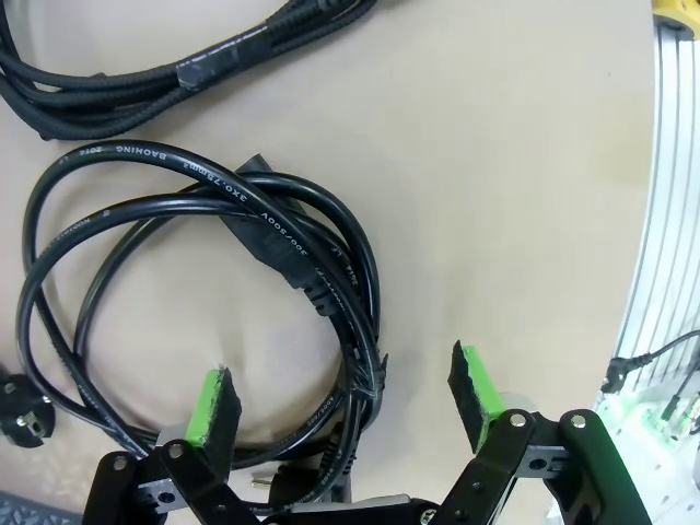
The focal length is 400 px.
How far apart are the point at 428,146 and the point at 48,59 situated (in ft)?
0.499

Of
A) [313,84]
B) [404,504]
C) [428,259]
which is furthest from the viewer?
[428,259]

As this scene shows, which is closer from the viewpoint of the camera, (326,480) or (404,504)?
(404,504)

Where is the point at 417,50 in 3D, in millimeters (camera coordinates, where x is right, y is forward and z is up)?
(23, 122, 75)

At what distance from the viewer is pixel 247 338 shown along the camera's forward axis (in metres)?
0.155

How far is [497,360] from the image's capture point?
172 mm

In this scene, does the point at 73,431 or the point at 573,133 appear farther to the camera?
the point at 73,431

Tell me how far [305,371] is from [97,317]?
0.094 m

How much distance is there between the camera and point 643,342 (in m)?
0.371

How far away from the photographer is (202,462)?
8.7 centimetres

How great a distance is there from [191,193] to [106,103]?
0.141 ft

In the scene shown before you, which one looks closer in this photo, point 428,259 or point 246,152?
point 246,152

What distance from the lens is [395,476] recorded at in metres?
0.193

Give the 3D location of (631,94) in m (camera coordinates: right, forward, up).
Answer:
(0.125, 0.133, 0.077)

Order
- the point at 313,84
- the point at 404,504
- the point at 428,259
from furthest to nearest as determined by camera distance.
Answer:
1. the point at 428,259
2. the point at 313,84
3. the point at 404,504

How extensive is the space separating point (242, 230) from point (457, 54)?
97 mm

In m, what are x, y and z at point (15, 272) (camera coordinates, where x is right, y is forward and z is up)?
(-0.151, 0.133, -0.002)

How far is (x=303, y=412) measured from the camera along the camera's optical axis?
17.1 centimetres

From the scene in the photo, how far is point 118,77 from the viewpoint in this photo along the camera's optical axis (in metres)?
0.097

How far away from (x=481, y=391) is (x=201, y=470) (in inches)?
3.29

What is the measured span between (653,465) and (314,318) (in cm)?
45.5

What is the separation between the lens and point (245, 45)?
0.102 metres

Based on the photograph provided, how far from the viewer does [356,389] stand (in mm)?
147
